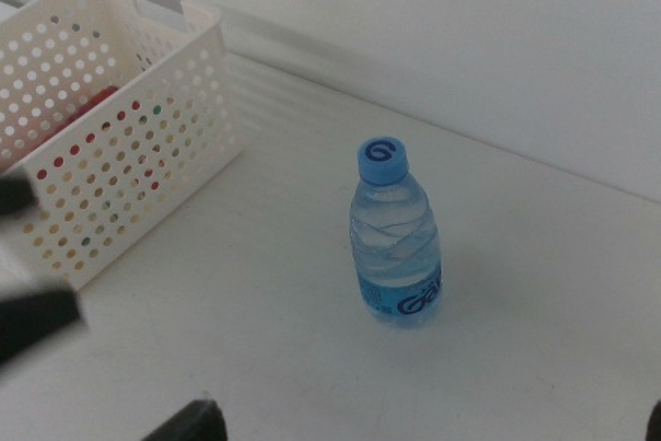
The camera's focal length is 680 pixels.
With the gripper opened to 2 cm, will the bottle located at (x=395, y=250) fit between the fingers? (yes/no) No
